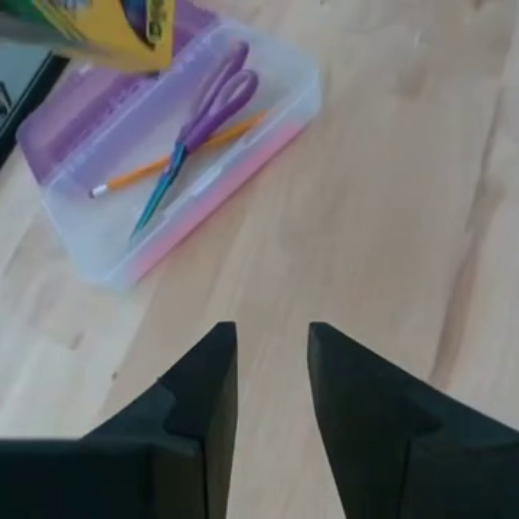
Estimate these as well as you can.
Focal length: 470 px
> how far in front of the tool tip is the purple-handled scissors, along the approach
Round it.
Approx. 28 centimetres.
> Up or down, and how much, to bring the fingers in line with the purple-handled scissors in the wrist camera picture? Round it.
It's 6 centimetres up.
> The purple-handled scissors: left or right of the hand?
That's left.
